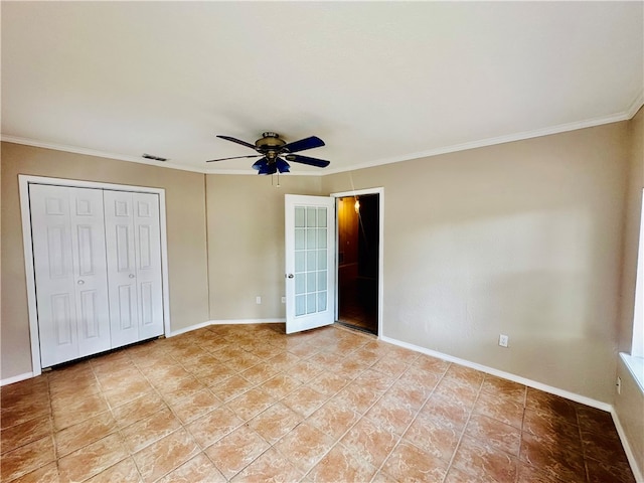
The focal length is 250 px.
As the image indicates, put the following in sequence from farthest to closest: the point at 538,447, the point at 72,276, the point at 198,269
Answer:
the point at 198,269 → the point at 72,276 → the point at 538,447

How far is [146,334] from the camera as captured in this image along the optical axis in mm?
3520

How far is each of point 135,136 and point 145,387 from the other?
2.52 m

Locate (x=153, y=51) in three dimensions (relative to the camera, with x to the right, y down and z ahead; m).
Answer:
(-0.89, -1.00, 1.34)

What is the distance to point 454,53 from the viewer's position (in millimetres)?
1362

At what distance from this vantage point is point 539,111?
203cm

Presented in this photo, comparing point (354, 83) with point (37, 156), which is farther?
point (37, 156)

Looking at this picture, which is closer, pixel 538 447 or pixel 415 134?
pixel 538 447

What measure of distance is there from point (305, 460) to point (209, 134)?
9.28 feet

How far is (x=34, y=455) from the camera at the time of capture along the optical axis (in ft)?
5.77

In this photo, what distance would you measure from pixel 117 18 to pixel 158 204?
284cm

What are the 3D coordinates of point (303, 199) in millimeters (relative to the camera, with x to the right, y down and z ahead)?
(-276, -619, 3766)

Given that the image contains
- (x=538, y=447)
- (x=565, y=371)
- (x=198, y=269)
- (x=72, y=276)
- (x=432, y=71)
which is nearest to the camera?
(x=432, y=71)

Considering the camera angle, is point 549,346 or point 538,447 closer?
point 538,447

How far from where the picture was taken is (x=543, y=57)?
1.39 meters

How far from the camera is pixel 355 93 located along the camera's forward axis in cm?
175

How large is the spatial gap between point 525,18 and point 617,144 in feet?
6.01

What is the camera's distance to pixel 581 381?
89.6 inches

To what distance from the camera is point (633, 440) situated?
5.59 feet

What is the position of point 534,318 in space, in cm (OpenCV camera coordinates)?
(208, 75, 248)

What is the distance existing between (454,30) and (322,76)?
0.72 meters

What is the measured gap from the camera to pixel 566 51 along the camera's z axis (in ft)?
4.41

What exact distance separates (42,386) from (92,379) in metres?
0.40
